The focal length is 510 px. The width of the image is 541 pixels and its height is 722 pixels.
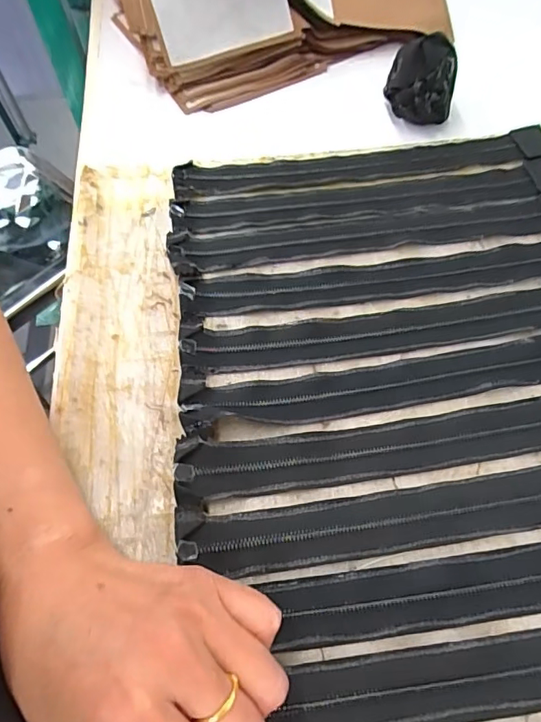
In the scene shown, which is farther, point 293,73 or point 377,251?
point 293,73

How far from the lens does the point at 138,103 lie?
65.8 cm

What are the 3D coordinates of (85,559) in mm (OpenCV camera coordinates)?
(-78, 84, 210)

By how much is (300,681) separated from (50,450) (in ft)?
0.52

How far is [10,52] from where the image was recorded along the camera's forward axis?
1.04 metres

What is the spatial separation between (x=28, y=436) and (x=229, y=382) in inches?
4.54

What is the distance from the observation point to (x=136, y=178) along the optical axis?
1.336 ft

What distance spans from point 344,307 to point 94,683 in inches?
9.85

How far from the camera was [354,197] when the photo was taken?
0.39m

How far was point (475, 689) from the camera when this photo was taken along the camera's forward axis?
223mm

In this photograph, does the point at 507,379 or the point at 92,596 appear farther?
the point at 507,379

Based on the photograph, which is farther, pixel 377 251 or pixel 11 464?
pixel 377 251

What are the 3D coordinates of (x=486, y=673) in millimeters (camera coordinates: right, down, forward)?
(98, 142, 226)

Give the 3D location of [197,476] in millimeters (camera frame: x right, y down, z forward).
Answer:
(-39, 62, 269)

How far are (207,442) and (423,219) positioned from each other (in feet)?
0.75

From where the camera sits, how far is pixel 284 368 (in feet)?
1.03

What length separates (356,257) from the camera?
0.36 m

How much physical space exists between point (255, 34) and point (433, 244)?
0.25 m

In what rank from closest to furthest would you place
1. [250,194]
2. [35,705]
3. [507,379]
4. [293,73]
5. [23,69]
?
1. [35,705]
2. [507,379]
3. [250,194]
4. [293,73]
5. [23,69]

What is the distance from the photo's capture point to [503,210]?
0.38 metres

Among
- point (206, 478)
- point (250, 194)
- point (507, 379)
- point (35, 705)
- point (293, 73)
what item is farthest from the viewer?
point (293, 73)

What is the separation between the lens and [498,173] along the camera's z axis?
402 millimetres

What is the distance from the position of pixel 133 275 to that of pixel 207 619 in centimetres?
23.9
